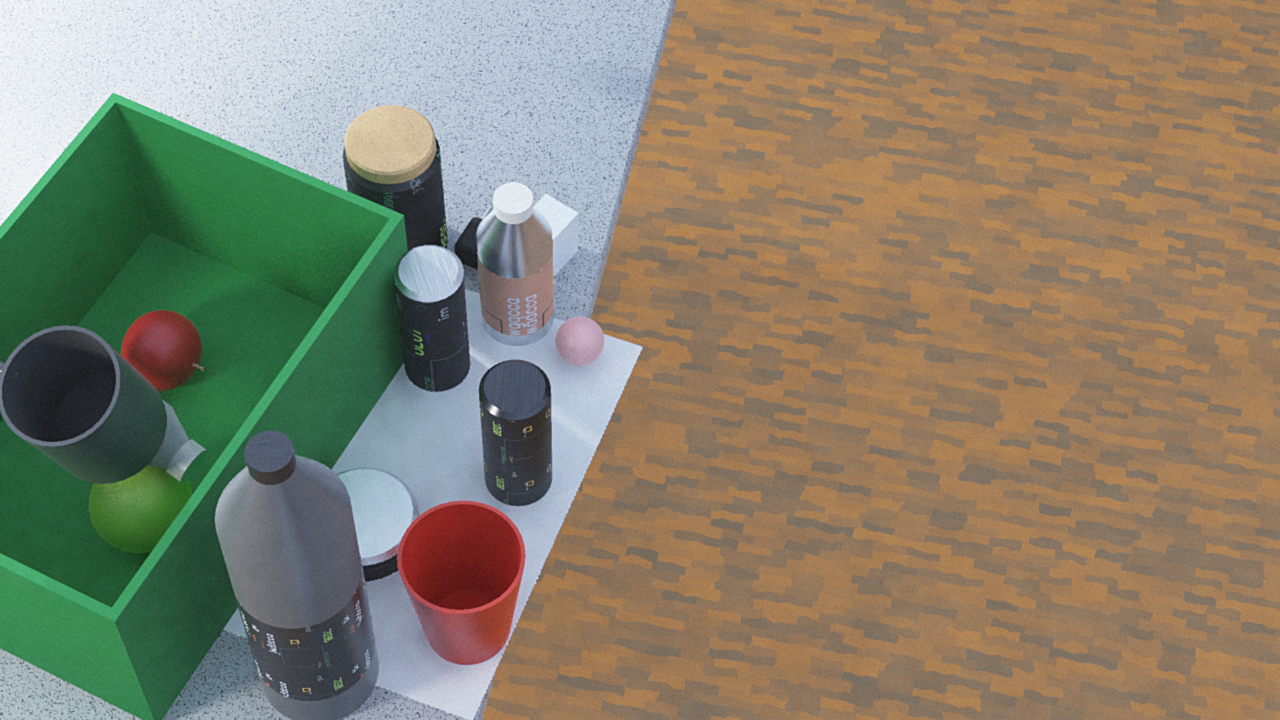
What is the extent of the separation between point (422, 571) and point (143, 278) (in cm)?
39.3

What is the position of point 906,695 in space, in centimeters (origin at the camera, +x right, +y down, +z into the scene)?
(31.7, 39.9, 252.2)

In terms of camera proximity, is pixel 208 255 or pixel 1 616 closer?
pixel 1 616

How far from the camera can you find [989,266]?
9.436 feet

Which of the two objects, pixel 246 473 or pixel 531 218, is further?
pixel 531 218

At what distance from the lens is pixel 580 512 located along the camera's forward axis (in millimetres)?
2649

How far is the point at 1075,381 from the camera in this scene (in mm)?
2776

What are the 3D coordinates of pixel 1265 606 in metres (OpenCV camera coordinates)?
(0.766, 0.302, 2.600)

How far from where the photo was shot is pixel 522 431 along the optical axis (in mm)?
1554

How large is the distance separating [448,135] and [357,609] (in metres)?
0.547

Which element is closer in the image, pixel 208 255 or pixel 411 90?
pixel 208 255

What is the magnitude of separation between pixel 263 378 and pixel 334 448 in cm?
10.0

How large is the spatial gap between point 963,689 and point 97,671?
4.244 ft

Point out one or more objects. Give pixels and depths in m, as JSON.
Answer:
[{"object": "ball", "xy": [579, 341], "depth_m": 1.693}, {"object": "cup", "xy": [463, 576], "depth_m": 1.590}]

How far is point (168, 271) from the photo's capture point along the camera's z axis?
5.779 feet

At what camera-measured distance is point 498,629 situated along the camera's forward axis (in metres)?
1.531

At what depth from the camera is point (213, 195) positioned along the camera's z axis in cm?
168.6

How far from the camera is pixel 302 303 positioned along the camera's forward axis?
68.78 inches
